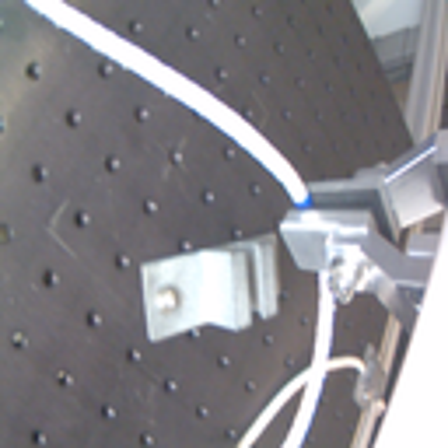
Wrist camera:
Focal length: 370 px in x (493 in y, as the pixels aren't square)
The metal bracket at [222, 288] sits 7.1 inches from the camera.
